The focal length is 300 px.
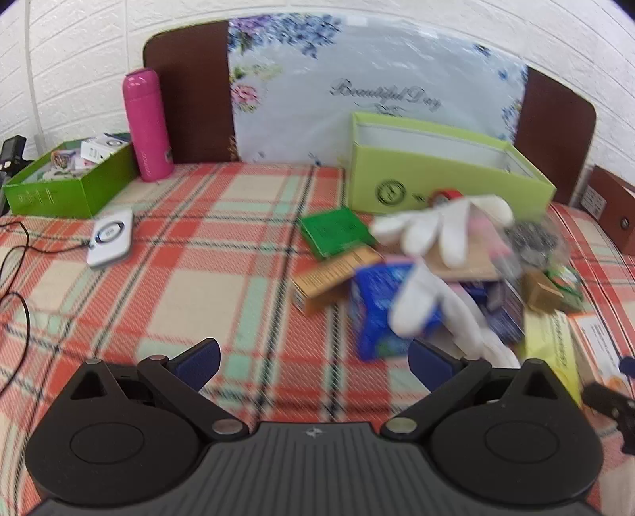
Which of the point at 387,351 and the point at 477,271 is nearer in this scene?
the point at 387,351

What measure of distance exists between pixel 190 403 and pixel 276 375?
0.480 ft

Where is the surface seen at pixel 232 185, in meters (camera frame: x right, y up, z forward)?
(-0.118, 0.121, 0.407)

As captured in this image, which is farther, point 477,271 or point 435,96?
point 435,96

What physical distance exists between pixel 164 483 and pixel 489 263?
285 mm

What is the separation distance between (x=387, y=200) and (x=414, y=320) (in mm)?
201

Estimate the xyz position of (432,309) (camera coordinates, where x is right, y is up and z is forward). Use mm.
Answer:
(80, -27, 186)

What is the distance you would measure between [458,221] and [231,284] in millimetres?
224

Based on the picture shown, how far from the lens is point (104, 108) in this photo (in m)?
0.421

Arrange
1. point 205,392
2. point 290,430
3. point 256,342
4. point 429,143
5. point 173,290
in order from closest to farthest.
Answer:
point 290,430 → point 205,392 → point 256,342 → point 173,290 → point 429,143

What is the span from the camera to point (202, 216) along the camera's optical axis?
347 mm

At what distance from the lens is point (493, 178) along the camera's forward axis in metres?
0.293

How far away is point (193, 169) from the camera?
18.17 inches

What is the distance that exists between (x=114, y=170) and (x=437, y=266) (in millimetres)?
479

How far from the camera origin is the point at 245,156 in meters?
0.477

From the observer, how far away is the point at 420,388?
0.656 ft

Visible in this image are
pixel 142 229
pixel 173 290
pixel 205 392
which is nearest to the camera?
pixel 205 392

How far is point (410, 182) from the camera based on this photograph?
0.317m

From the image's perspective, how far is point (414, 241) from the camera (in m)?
0.249

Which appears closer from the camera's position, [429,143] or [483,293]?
[483,293]

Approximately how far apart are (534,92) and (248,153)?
52.3 centimetres

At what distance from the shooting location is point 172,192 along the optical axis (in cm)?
39.3

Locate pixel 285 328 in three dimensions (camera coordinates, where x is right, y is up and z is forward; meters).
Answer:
(-0.023, -0.050, 0.239)
